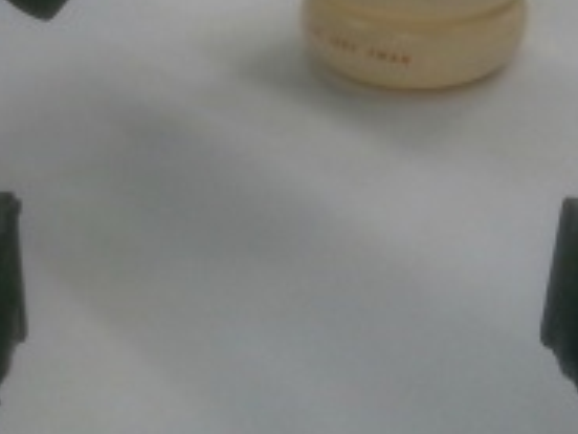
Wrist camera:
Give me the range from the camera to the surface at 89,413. Approximately 18.4 cm
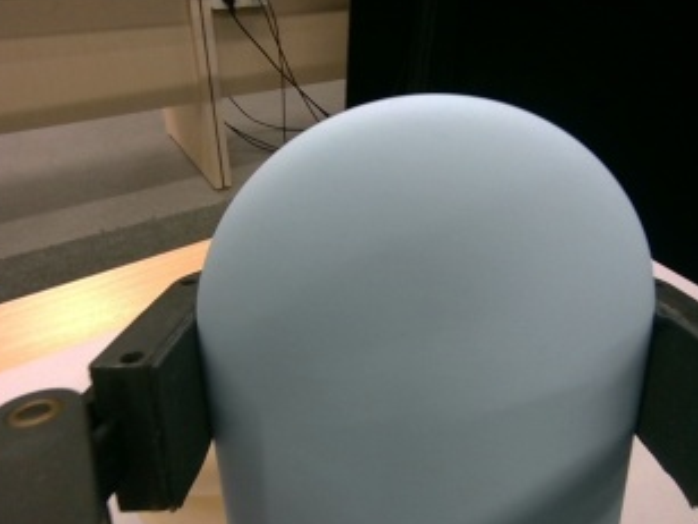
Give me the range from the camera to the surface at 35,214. Approximately 162.7 cm
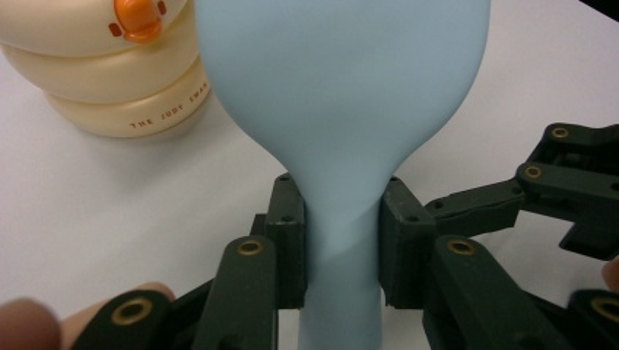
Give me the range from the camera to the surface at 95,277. Approximately 16.9 cm
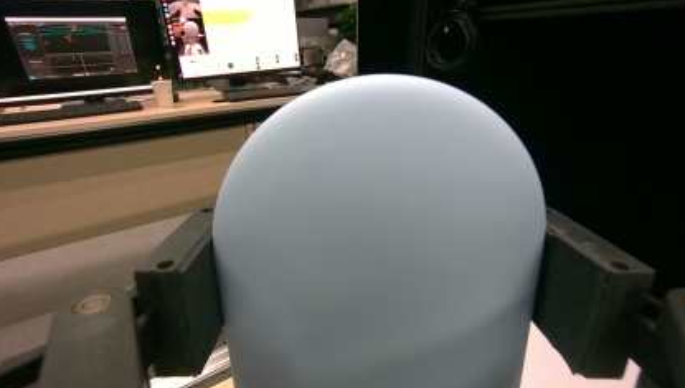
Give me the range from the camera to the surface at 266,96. Approximately 150.0 cm
